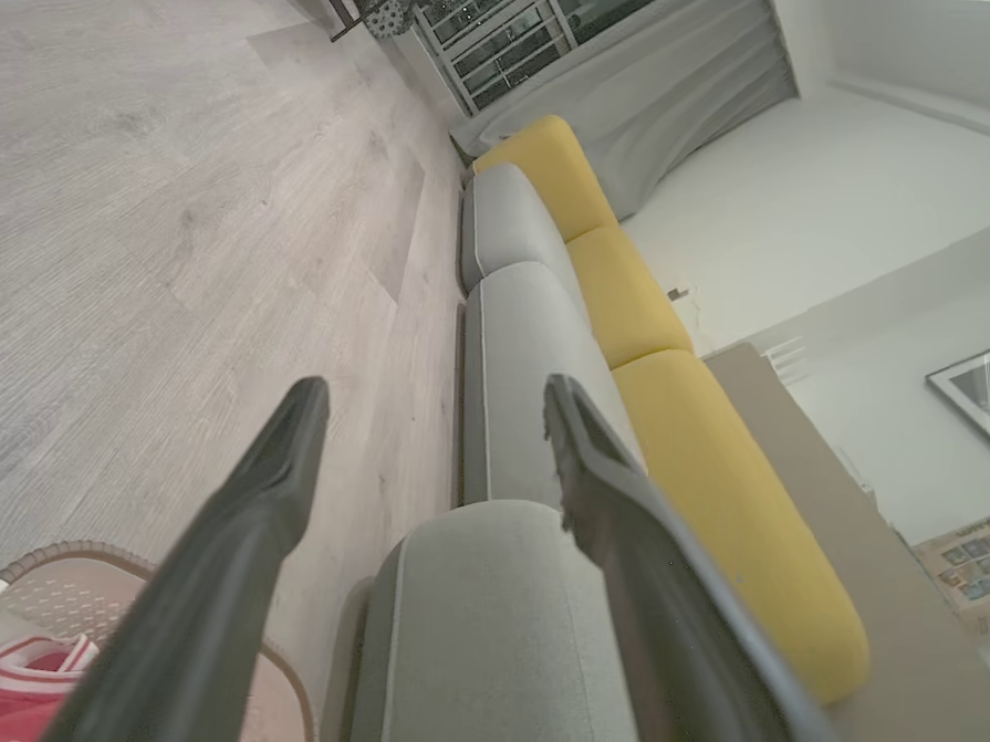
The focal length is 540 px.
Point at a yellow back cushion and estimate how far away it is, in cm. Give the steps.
Location: (711, 472)
Endpoints: (639, 358), (851, 691)
Span in the image = sqrt((851 - 639)^2 + (691 - 358)^2) = 395 px
True span: about 113.6 cm
Distance from the camera = focal length * true span / span in the image = 540 * 113.6 / 395 = 155.3 cm
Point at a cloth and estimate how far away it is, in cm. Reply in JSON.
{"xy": [38, 666], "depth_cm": 36.8}
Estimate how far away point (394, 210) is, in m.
1.800
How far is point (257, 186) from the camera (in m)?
1.096
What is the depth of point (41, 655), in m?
0.375
